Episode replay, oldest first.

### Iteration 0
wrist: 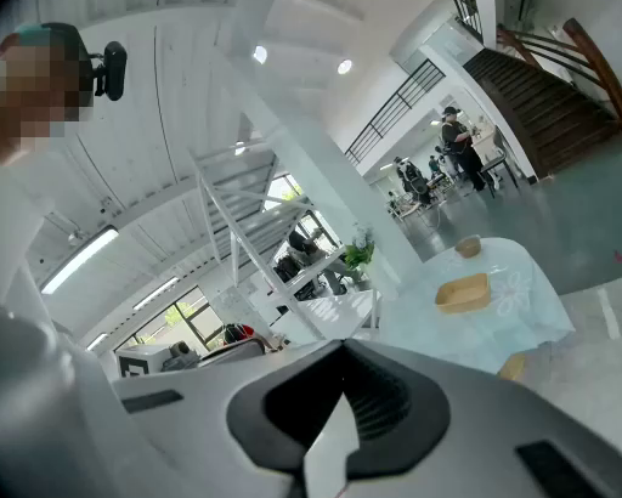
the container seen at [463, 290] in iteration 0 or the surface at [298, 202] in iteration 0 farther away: The surface at [298, 202] in iteration 0.
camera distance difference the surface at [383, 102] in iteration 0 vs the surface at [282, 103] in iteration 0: 3.43 meters.

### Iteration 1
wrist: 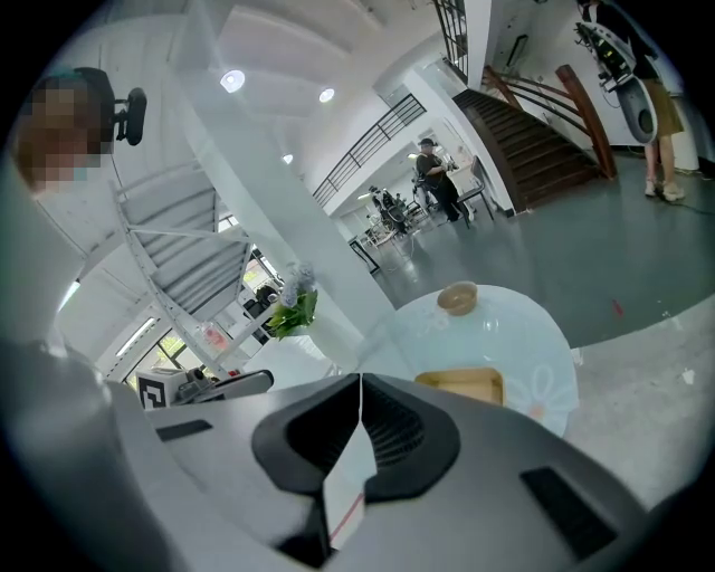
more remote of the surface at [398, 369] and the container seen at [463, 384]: The surface at [398, 369].

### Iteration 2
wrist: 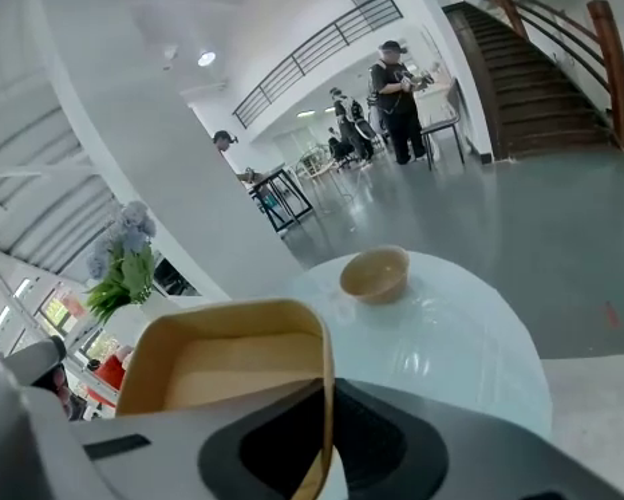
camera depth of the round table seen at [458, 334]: 0.19 meters.
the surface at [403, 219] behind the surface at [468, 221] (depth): 0.44 meters.
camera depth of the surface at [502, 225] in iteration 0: 1.20 meters.
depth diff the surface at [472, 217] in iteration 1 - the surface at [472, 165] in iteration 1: 0.52 meters.
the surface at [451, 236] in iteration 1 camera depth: 2.24 meters.
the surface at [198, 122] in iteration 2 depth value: 0.50 meters.
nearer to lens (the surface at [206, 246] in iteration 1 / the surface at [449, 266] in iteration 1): The surface at [206, 246] in iteration 1.
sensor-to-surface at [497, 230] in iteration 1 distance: 1.53 meters.
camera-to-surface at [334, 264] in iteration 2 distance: 0.48 meters.
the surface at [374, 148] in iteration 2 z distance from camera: 3.60 meters.
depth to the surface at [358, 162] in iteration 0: 5.93 meters.
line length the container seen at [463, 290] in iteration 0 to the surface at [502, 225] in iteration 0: 1.59 meters.
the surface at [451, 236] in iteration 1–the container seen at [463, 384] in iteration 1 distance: 2.48 meters.
